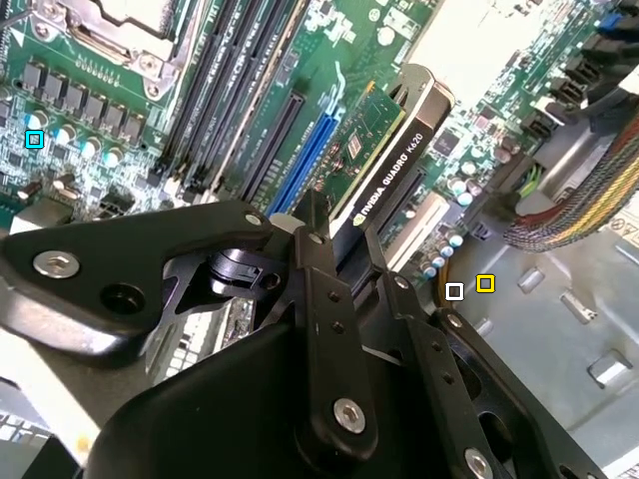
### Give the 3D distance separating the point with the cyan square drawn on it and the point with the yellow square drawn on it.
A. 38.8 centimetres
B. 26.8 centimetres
B

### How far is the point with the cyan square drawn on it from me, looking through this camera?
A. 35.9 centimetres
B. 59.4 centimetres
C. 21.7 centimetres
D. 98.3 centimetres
C

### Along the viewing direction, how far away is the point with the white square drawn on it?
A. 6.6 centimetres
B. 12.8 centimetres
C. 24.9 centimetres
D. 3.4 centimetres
C

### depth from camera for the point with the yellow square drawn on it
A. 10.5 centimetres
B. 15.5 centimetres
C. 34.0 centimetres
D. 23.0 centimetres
D

